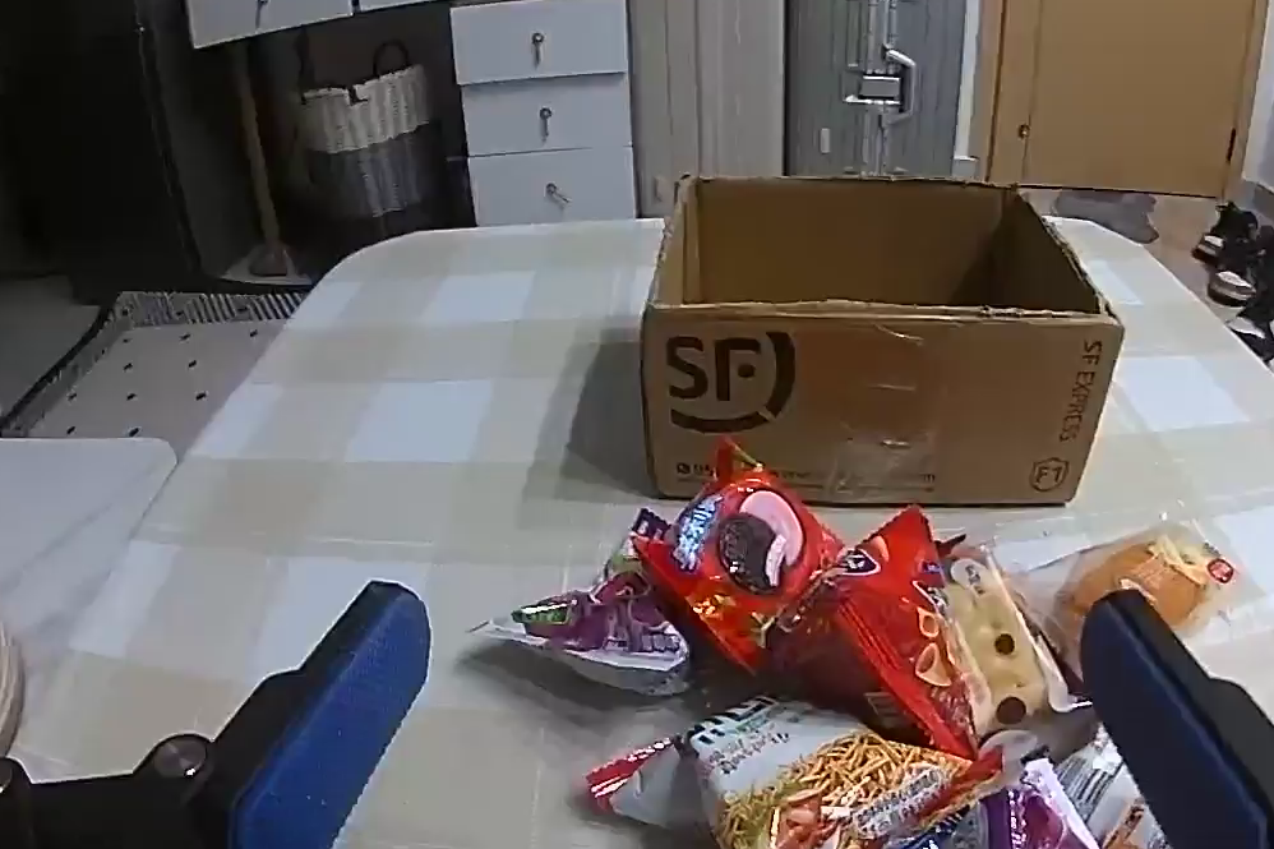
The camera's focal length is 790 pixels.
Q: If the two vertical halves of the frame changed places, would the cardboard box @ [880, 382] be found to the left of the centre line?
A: Yes
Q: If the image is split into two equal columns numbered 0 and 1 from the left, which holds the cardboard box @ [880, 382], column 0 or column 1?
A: Column 1
